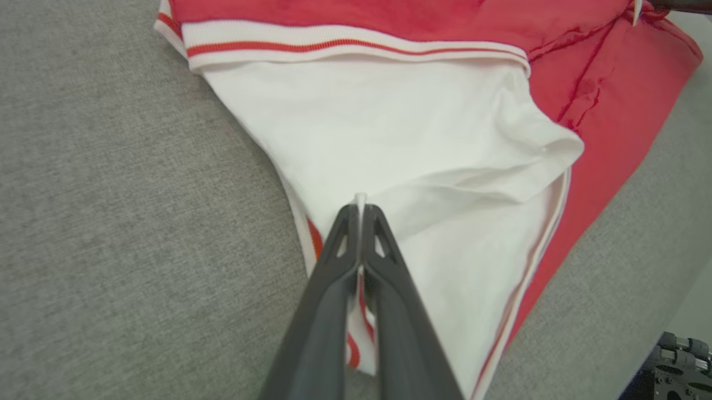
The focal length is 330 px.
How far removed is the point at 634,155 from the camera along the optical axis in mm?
214

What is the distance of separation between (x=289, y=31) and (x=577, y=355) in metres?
0.202

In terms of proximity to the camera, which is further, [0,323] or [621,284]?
[621,284]

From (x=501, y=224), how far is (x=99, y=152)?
0.162 metres

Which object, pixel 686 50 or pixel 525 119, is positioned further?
pixel 686 50

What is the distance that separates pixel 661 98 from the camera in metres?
0.252

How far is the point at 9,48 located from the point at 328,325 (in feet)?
0.568

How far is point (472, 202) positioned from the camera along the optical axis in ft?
0.463

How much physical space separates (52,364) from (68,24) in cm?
13.9

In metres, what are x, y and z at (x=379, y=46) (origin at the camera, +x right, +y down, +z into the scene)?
(0.011, -0.074, 0.156)

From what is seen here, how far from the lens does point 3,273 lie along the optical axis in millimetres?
96

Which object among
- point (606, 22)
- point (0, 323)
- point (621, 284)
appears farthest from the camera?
point (606, 22)

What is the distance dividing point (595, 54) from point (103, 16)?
0.981 feet

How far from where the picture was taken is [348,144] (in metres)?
0.135

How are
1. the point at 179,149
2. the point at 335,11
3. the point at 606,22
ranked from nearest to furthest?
the point at 179,149
the point at 335,11
the point at 606,22

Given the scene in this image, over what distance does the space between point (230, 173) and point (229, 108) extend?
0.026 m

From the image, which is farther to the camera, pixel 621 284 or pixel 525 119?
pixel 621 284

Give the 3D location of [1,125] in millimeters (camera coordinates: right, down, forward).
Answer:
(-130, -27, 112)

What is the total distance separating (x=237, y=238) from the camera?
0.395 feet

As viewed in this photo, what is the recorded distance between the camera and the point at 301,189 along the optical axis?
0.401ft

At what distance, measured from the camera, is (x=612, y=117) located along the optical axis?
214mm

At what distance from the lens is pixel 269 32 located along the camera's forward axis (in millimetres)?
140

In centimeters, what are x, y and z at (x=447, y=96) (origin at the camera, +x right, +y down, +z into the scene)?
(4.3, -5.0, 15.7)
